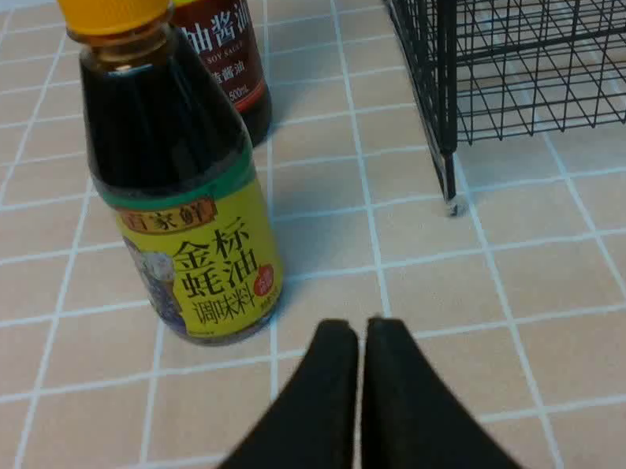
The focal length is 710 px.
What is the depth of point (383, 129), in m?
0.377
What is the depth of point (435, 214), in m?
0.325
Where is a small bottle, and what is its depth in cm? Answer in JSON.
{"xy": [178, 162], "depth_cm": 22.2}
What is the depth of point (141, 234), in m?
0.238
